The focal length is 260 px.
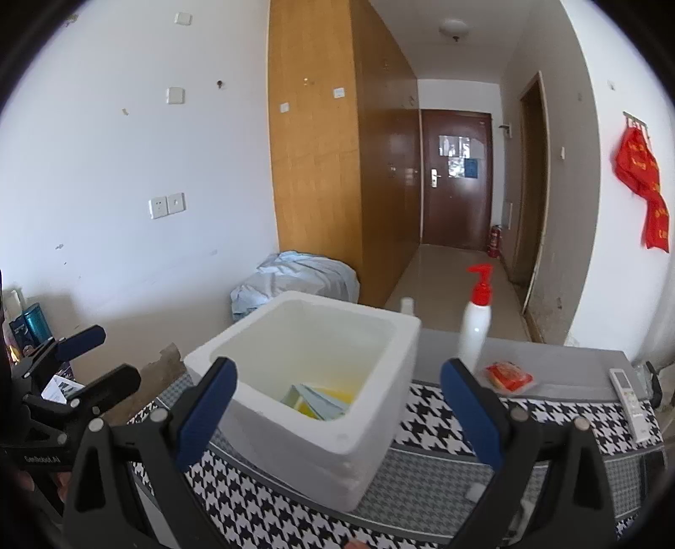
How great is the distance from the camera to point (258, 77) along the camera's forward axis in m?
1.146

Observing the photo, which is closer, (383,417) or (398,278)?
(383,417)

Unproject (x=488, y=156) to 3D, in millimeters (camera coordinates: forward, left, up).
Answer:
(2820, -2089, 1821)

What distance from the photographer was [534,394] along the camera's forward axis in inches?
12.20

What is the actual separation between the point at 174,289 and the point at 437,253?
3.177 meters

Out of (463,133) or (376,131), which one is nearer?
(376,131)

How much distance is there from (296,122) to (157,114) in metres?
0.818

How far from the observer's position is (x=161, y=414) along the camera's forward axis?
0.063 m

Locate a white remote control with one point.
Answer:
[631,399]

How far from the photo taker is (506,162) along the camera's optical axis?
2604 millimetres

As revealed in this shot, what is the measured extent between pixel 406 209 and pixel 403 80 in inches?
57.43

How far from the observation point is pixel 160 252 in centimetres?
93.4

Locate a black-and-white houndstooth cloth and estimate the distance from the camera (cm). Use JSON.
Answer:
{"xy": [430, 418], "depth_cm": 31.6}

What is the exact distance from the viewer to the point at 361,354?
0.300 metres

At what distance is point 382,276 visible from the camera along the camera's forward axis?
197.2cm

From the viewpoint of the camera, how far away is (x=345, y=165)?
4.266 ft

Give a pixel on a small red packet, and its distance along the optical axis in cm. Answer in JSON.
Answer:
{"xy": [508, 376], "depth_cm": 33.4}

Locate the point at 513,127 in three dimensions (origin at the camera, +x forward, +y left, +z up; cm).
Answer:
(205.8, -203.7, 185.7)

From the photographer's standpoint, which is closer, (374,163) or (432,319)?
(374,163)

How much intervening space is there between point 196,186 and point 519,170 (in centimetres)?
291.1
